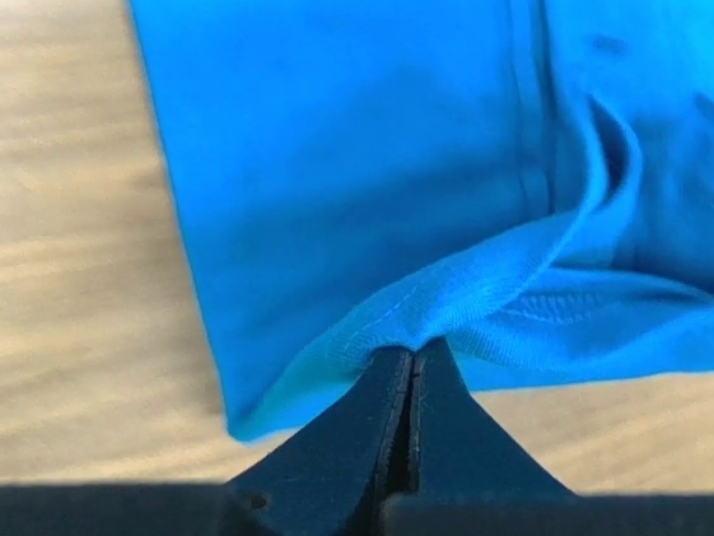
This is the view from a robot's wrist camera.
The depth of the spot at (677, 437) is 31.9 cm.
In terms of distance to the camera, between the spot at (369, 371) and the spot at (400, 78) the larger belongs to the spot at (400, 78).
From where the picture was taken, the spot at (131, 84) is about 21.9 cm away.
